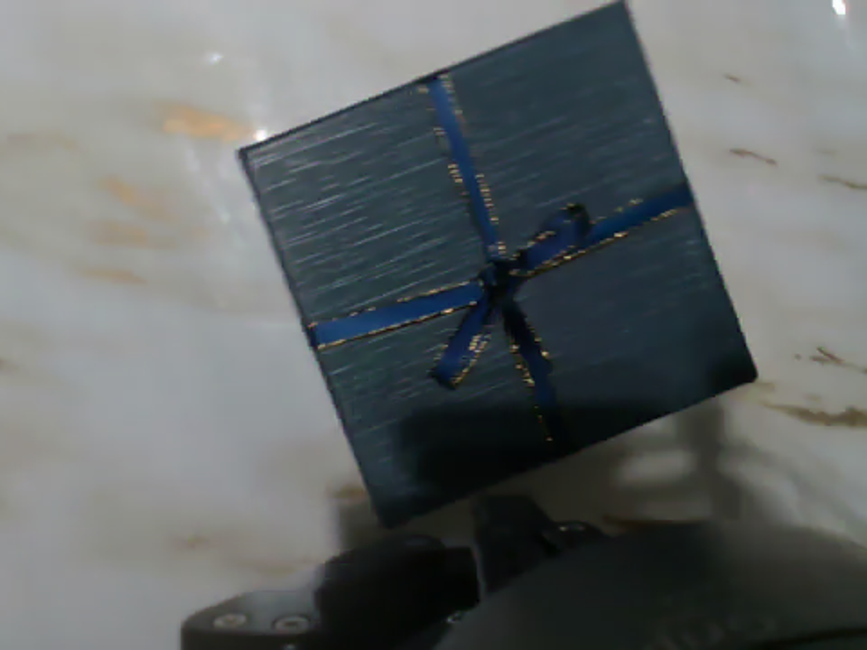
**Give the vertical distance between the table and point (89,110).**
0.0 centimeters

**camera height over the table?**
34.1 centimeters

